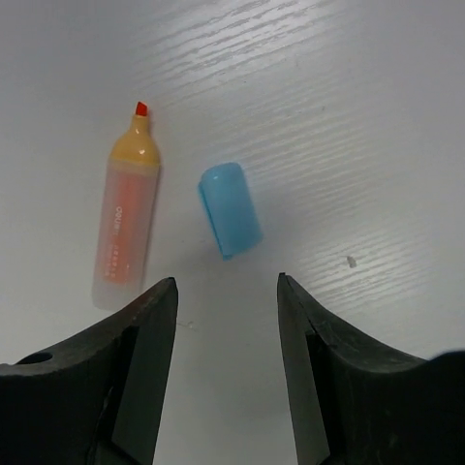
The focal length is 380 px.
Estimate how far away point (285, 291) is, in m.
0.125
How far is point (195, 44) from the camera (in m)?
0.173
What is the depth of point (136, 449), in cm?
9.1
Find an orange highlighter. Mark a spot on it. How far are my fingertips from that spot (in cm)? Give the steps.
Where the fingertips would meet: at (226, 284), depth ≈ 14.9 cm
Orange highlighter: at (134, 165), depth ≈ 17.7 cm
Forward = object depth - fingertip depth = 17.7 - 14.9 = 2.8 cm
Right of the fingertips ≈ -4.4 cm
Down from the fingertips ≈ -5.2 cm
Distance = √(forward² + right² + down²) = √(2.8² + (-4.4)² + (-5.2)²) = 7.4 cm
